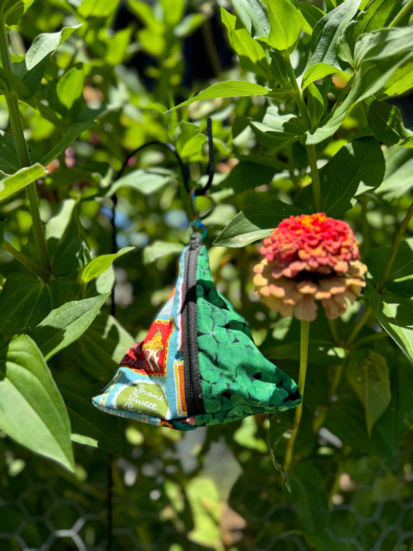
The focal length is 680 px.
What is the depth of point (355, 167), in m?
0.432
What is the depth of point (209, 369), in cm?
40.9
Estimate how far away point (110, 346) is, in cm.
50.0
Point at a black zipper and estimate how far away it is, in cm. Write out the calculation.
Pixel: (191, 330)
Edges: (191, 415), (193, 233)
Apparent span = √((193 - 191)² + (415 - 233)²) = 182 px
Actual span ≈ 11.2 cm
Depth = focal length · actual span / apparent span = 680 · 11.2 / 182 = 41.8 cm
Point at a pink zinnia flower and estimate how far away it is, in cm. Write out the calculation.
Pixel: (310, 268)
Edges: (260, 295), (356, 241)
Apparent span = √((356 - 260)² + (295 - 241)²) = 110 px
Actual span ≈ 5.8 cm
Depth = focal length · actual span / apparent span = 680 · 5.8 / 110 = 35.9 cm
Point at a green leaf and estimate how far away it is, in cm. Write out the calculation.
Pixel: (226, 91)
Edges: (168, 111), (261, 86)
Apparent span = √((261 - 168)² + (111 - 86)²) = 96 px
Actual span ≈ 5.9 cm
Depth = focal length · actual span / apparent span = 680 · 5.9 / 96 = 41.8 cm
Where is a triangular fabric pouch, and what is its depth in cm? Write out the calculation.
Pixel: (197, 361)
Edges: (103, 410), (250, 332)
Apparent span = √((250 - 103)² + (410 - 332)²) = 166 px
Actual span ≈ 10.2 cm
Depth = focal length · actual span / apparent span = 680 · 10.2 / 166 = 41.8 cm
